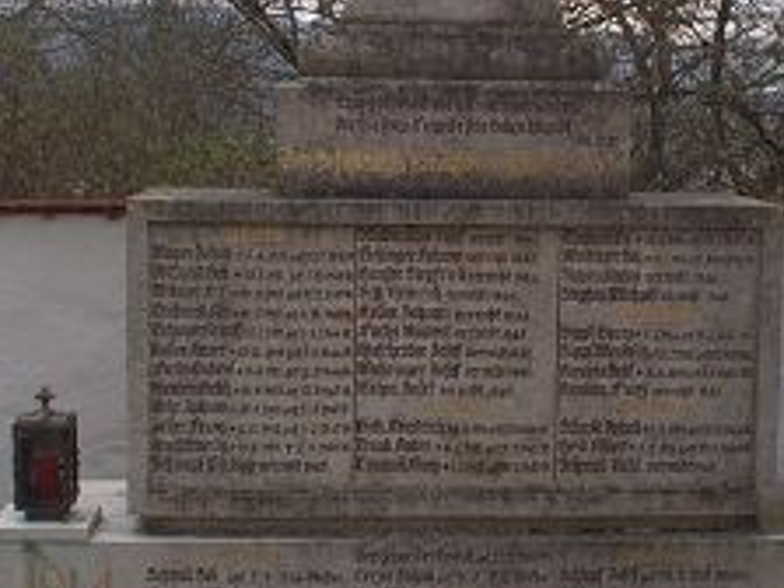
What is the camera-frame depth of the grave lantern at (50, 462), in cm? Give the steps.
Edge pixels: (45, 385), (48, 522)
True span parallel to the image plane ≈ 39.7 cm
Span in the image = sqrt((48 - 45)^2 + (522 - 385)^2) = 137 px
Focal length ≈ 1290 px
Distance from the camera = focal length * true span / span in the image = 1290 * 39.7 / 137 = 373.8 cm
